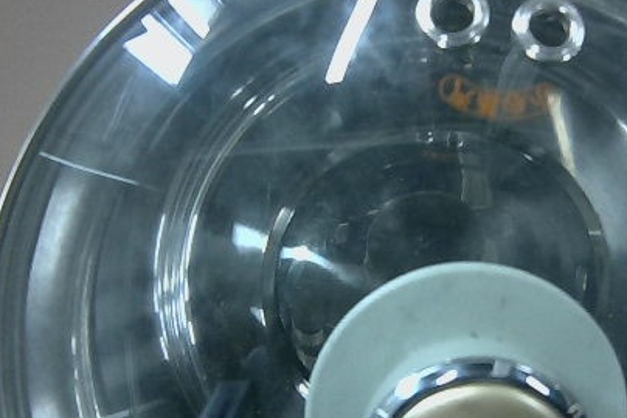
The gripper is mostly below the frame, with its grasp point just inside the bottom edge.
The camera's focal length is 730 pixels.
After going 2 cm forward, am I still short of the lid located at (382, 87)?
Answer: yep
how much left or right till im lined up with the lid located at (382, 87)
Answer: left by 2 cm
